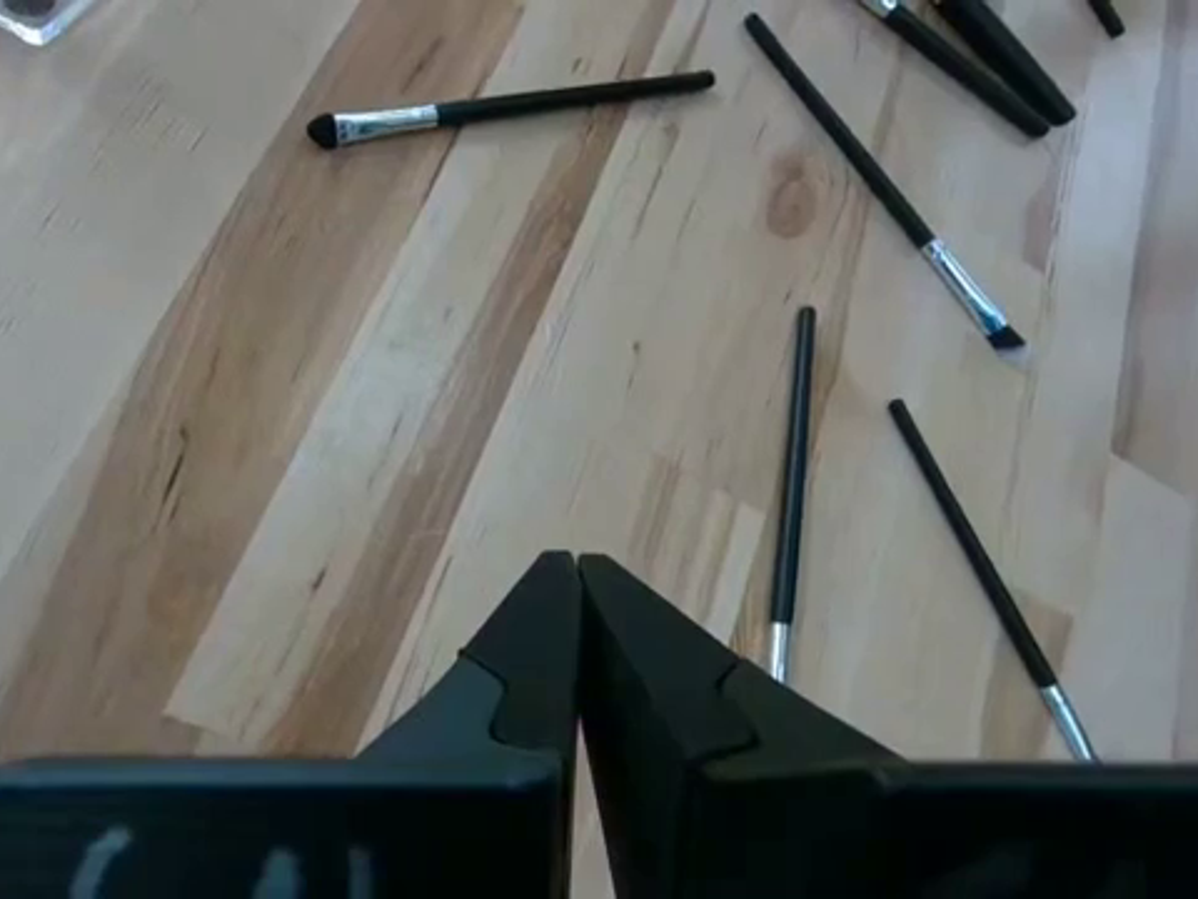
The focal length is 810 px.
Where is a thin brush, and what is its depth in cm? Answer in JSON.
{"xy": [1009, 613], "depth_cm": 26.4}
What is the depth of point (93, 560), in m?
0.182
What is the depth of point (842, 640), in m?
0.243
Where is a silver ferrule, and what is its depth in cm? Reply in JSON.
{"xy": [974, 300], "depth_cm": 28.9}
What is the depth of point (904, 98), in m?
0.306
